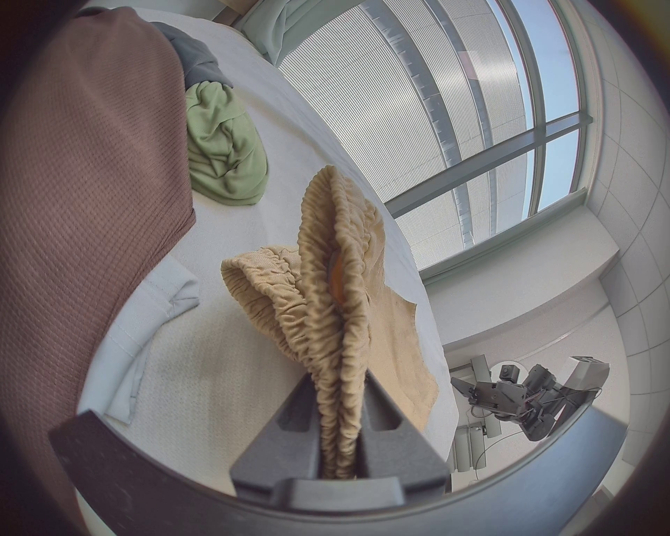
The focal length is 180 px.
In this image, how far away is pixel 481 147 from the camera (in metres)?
1.014

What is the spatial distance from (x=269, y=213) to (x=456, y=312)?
2.185 m

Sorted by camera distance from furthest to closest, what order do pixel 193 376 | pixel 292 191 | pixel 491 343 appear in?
pixel 491 343 → pixel 292 191 → pixel 193 376

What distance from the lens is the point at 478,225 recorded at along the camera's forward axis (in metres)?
1.556

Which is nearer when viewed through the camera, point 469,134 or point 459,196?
point 469,134

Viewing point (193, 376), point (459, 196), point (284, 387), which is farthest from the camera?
point (459, 196)

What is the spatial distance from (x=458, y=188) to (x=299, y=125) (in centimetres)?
144.6

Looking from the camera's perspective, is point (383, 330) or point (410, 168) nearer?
point (383, 330)

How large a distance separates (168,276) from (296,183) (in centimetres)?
21.8

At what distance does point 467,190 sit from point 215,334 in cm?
181.3

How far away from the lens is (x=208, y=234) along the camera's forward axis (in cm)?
11.3

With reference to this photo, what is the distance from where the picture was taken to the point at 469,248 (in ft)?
5.759

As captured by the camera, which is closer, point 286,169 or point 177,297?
point 177,297

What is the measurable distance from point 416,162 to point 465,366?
2356 millimetres

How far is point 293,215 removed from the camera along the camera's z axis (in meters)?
0.210

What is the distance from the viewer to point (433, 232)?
1619 millimetres

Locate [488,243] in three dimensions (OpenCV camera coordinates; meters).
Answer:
(1.689, -0.280, 1.608)

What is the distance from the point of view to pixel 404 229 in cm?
158.0

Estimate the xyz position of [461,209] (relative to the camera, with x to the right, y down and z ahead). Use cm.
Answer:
(116.8, -54.0, 140.8)

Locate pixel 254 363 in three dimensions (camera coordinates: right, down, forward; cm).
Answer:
(-5.3, 6.3, 10.6)

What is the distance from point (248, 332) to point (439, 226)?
1855 millimetres

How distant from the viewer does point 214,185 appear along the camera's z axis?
11.7 centimetres

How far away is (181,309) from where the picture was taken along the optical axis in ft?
0.261
